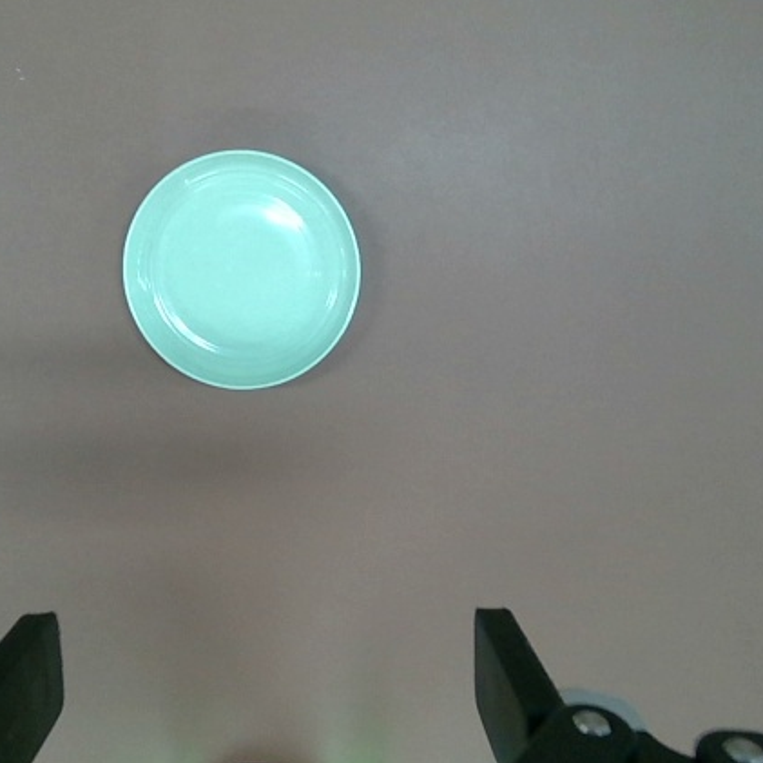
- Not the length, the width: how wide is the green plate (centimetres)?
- 19.6 cm
